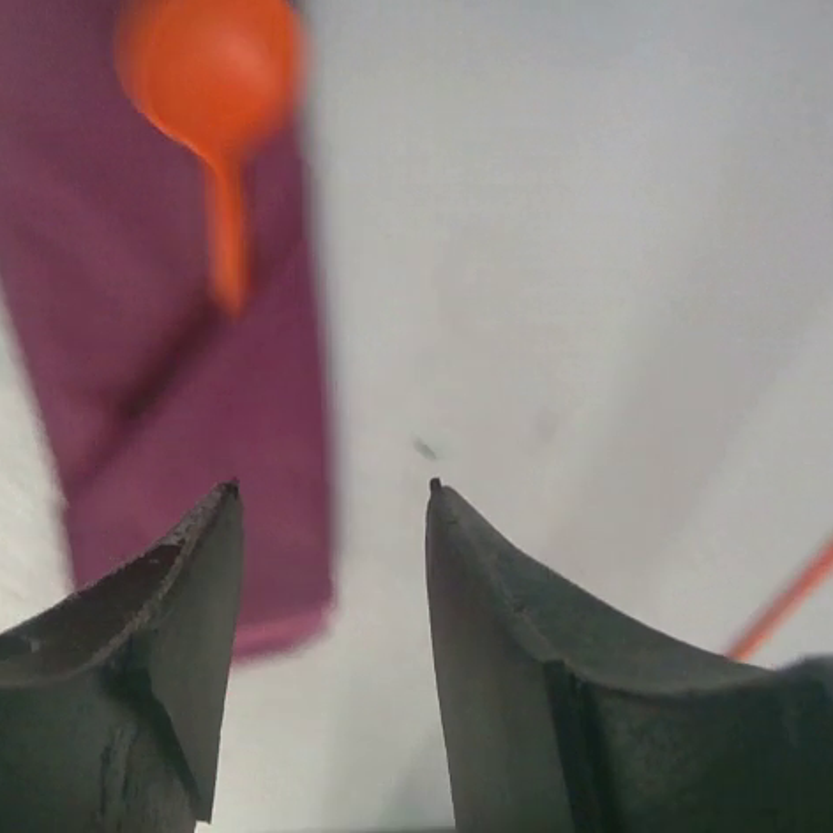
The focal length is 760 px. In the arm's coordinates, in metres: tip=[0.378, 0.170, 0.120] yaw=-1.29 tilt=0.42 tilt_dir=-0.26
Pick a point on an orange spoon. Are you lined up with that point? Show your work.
Orange spoon: at (207, 37)
Going straight down, the gripper lands at: (268, 318)
Offset right in the image ≈ -0.012 m
Offset up in the image ≈ 0.075 m
Image right, in the arm's axes = (cos(yaw), sin(yaw)) = (cos(-1.29), sin(-1.29)) = (0.277, -0.961)
Image up, in the arm's axes = (-sin(yaw), cos(yaw)) = (0.961, 0.277)
Move = offset right · image right + offset up · image up = -0.012 · (0.277, -0.961) + 0.075 · (0.961, 0.277) = (0.069, 0.032) m
Target = tip + move = (0.378, 0.170) + (0.069, 0.032) = (0.447, 0.202) m
Length of the move = √(0.069² + 0.032²) = 0.076 m
Lined up (within 0.02 m)? 0.076 ≥ 0.02, so no
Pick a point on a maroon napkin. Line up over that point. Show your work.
Maroon napkin: at (177, 390)
Going straight down, the gripper lands at: (268, 318)
Offset right in the image ≈ -0.028 m
Offset up in the image ≈ -0.021 m
Image right, in the arm's axes = (cos(yaw), sin(yaw)) = (cos(-1.29), sin(-1.29)) = (0.277, -0.961)
Image up, in the arm's axes = (-sin(yaw), cos(yaw)) = (0.961, 0.277)
Move = offset right · image right + offset up · image up = -0.028 · (0.277, -0.961) + (-0.021) · (0.961, 0.277) = (-0.028, 0.021) m
Target = tip + move = (0.378, 0.170) + (-0.028, 0.021) = (0.350, 0.191) m
Length of the move = √((-0.028)² + 0.021²) = 0.035 m
Lined up before the move (within 0.02 m)? 0.035 ≥ 0.02, so no
